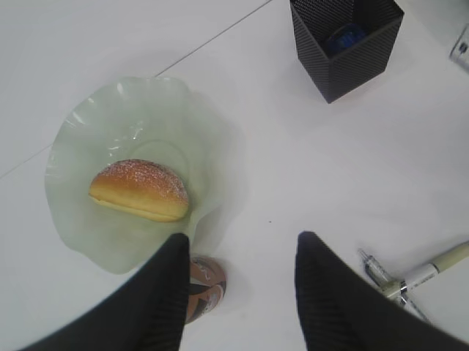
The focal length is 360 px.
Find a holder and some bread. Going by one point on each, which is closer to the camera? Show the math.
Holder: pixel (344, 51), depth ≈ 30.7 cm
Bread: pixel (140, 190), depth ≈ 37.7 cm
Depths: 30.7 < 37.7
Closer to the camera: holder
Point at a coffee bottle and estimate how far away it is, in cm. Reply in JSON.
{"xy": [209, 281], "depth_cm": 34.1}
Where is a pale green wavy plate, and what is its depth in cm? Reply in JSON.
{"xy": [125, 110], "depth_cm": 43.8}
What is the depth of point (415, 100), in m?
0.39
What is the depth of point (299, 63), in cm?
43.0
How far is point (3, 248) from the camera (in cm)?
48.3
